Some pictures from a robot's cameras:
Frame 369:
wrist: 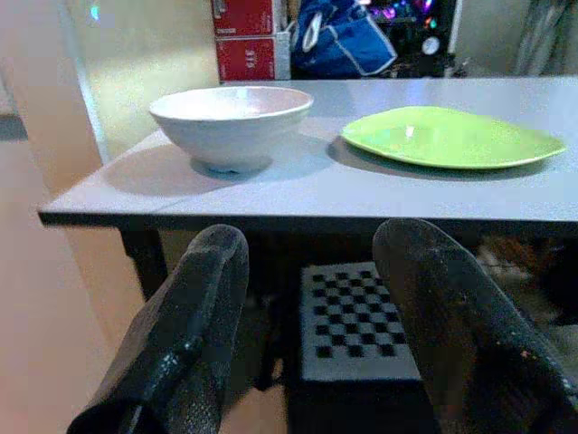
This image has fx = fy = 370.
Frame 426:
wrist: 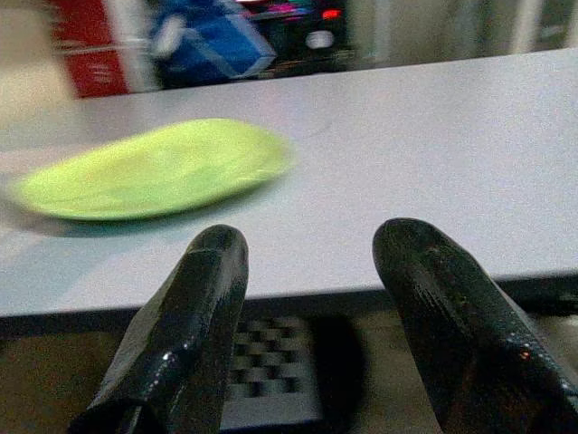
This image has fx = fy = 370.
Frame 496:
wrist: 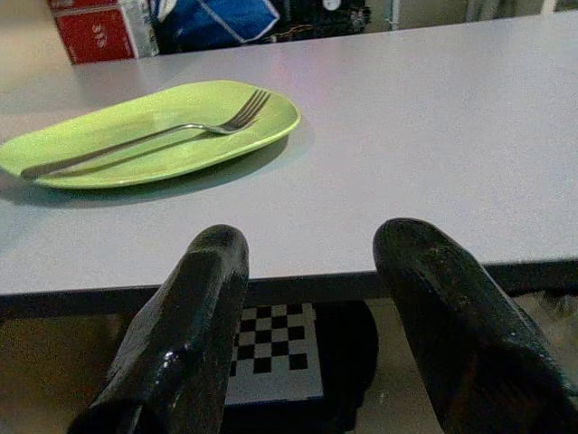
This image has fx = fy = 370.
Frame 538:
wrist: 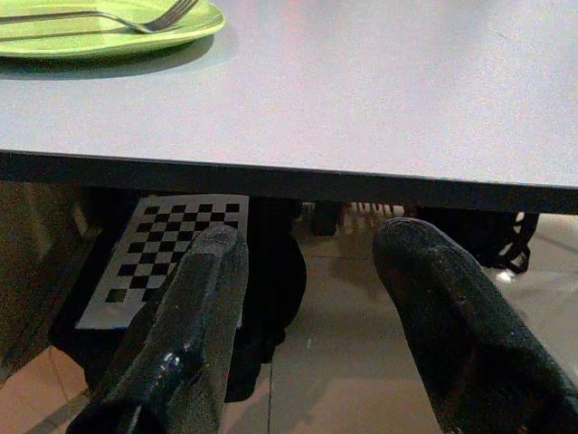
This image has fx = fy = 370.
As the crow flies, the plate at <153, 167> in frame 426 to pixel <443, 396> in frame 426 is 319 millimetres.
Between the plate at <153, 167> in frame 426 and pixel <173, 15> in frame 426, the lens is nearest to the plate at <153, 167> in frame 426.
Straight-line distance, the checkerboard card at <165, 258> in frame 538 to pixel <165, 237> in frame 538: 64 millimetres.
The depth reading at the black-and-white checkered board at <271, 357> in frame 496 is 635 millimetres.
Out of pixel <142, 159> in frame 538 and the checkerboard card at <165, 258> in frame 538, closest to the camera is pixel <142, 159> in frame 538.
